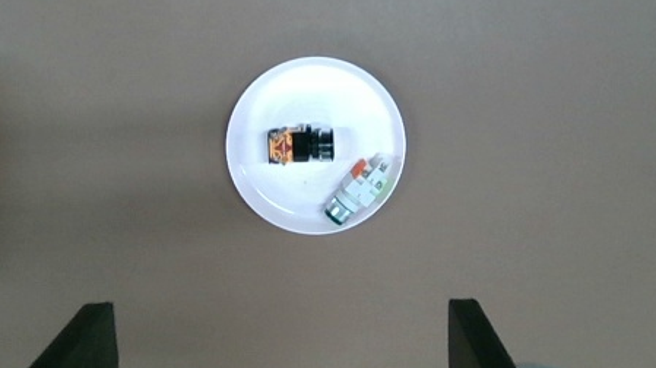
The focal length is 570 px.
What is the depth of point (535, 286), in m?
0.619
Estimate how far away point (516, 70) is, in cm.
59.3
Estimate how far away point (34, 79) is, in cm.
57.9
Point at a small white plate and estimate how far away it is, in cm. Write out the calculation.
Position in the image: (326, 92)
Opposite edges: (227, 146), (405, 146)
Apparent size = 405 - 227 = 178 px
True size: about 18.4 cm
Distance from the camera = focal length * true size / apparent size = 570 * 18.4 / 178 = 58.9 cm
